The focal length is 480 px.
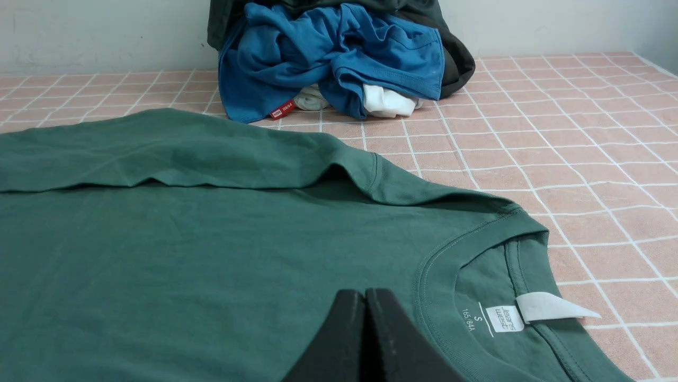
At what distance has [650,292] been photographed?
328mm

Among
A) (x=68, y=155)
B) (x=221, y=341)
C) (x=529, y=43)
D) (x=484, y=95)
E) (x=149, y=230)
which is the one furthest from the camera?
(x=529, y=43)

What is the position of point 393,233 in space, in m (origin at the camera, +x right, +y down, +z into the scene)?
(0.036, 0.027, 0.389)

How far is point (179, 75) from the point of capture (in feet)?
2.293

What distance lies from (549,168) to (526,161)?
0.022 m

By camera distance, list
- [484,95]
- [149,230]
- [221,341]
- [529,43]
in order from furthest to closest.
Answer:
[529,43], [484,95], [149,230], [221,341]

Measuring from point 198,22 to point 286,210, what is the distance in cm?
40.9

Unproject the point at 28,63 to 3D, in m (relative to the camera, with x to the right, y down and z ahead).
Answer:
(-0.479, -0.204, 0.720)

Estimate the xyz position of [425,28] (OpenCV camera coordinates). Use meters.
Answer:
(0.088, -0.196, 0.554)

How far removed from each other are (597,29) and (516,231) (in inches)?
19.46

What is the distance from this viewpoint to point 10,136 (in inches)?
20.92

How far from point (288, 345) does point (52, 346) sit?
5.81 inches

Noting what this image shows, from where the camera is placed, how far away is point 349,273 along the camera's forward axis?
0.352 m

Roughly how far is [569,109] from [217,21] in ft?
1.388

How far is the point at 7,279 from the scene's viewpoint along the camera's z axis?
34.9 cm

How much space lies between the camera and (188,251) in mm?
376

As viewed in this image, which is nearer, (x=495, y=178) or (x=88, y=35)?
(x=495, y=178)

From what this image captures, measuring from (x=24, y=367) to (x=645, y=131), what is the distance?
0.583m

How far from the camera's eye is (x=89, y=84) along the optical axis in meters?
0.681

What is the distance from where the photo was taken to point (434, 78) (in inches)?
22.00

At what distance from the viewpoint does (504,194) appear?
0.428 meters

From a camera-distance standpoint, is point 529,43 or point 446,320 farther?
point 529,43

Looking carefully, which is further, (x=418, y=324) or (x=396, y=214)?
(x=396, y=214)
